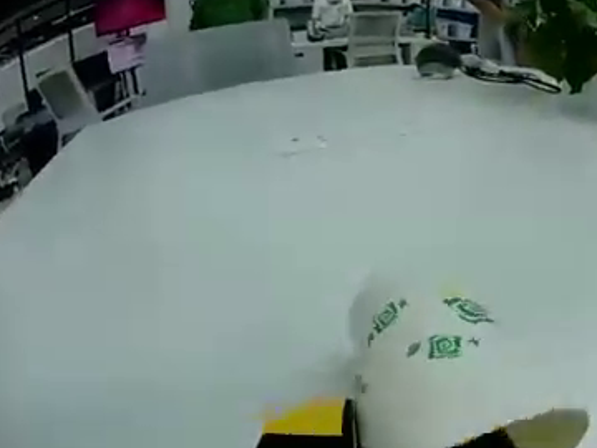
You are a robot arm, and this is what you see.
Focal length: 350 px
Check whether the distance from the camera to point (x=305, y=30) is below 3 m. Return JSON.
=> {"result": false}
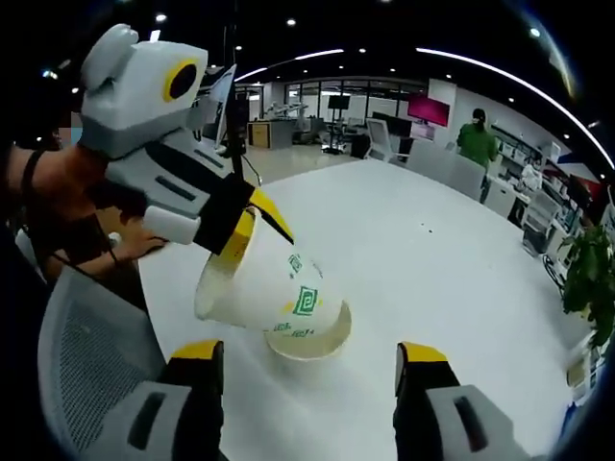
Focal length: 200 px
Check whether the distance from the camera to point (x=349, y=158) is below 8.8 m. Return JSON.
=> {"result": true}
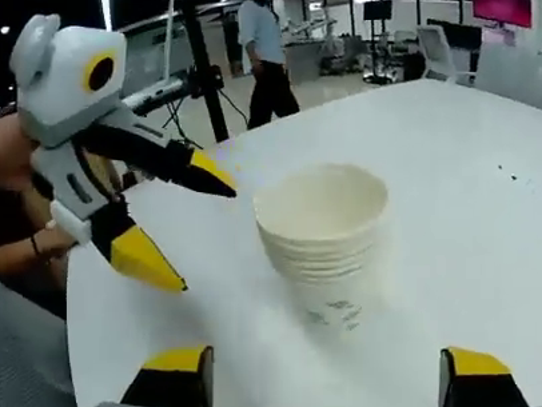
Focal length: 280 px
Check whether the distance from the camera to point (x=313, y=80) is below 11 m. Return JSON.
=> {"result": true}
